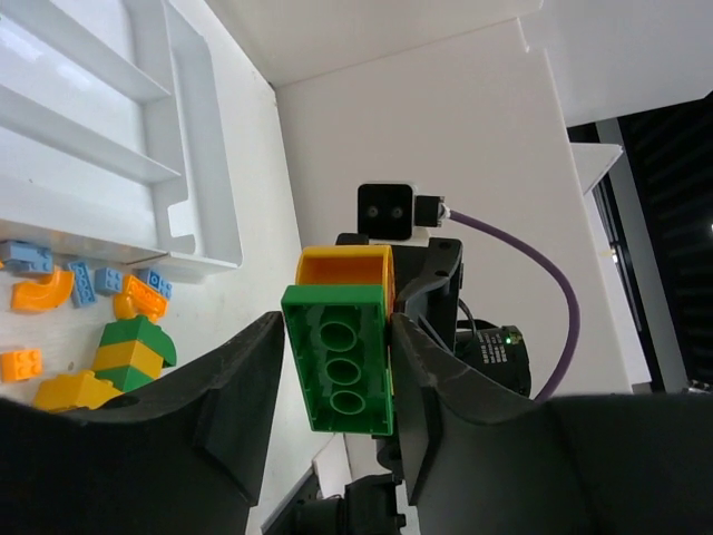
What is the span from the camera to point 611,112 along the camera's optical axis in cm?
135.3

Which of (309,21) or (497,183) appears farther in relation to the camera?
(497,183)

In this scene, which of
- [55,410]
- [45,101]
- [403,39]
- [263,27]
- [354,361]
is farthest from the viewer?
[403,39]

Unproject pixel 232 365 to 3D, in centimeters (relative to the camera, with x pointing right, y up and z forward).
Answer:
(-2.8, -2.0, 9.6)

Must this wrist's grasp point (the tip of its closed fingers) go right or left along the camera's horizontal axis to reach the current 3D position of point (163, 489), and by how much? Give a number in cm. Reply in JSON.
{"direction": "left", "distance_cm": 2.0}

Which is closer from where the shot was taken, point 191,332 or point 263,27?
point 191,332

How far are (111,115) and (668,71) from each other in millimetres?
1400

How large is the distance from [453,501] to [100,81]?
41.9 cm

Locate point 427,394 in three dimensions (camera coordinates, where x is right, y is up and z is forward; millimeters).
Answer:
(13, -22, 81)

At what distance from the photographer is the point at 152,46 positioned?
0.41 m

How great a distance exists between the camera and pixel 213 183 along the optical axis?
0.48 metres

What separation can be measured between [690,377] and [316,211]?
3.76 meters

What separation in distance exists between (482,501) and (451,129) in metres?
0.88

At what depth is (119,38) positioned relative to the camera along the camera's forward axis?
39.4 centimetres

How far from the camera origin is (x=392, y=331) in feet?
0.43

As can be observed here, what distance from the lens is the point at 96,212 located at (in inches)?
12.76

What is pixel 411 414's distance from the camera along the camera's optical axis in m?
0.08

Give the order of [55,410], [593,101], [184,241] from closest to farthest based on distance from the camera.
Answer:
1. [55,410]
2. [184,241]
3. [593,101]

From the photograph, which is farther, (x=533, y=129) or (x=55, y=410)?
(x=533, y=129)

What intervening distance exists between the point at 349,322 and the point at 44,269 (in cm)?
23.0

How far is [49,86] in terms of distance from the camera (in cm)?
30.5

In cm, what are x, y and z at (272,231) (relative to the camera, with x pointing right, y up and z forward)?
(-14.0, 6.9, 70.7)

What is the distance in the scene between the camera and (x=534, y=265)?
2.691ft

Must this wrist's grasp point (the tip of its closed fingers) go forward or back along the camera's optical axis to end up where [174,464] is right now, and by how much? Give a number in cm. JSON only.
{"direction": "back", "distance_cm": 9.6}

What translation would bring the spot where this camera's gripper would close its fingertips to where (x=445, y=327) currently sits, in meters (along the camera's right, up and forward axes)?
(0.057, -0.015, 0.107)

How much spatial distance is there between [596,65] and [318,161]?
0.76m

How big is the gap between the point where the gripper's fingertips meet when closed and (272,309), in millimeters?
506
